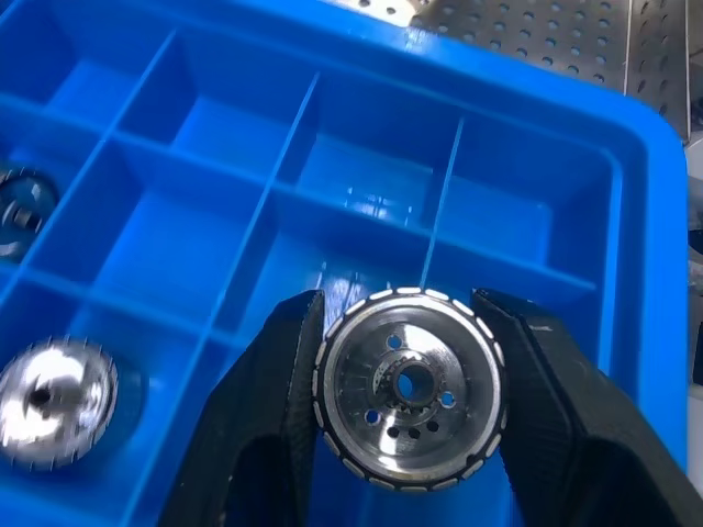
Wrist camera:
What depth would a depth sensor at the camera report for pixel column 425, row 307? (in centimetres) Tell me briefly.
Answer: It's about 8.6 cm away.
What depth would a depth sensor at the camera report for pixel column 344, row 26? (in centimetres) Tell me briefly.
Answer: It's about 14.1 cm away.
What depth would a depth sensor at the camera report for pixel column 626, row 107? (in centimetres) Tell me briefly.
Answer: It's about 14.2 cm away.
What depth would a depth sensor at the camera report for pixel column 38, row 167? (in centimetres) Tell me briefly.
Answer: It's about 15.8 cm away.
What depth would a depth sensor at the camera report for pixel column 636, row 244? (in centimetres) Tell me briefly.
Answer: It's about 13.1 cm away.
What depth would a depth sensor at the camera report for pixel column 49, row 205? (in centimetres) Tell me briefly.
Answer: It's about 14.8 cm away.
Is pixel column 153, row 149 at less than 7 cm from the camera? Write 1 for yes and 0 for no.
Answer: 0
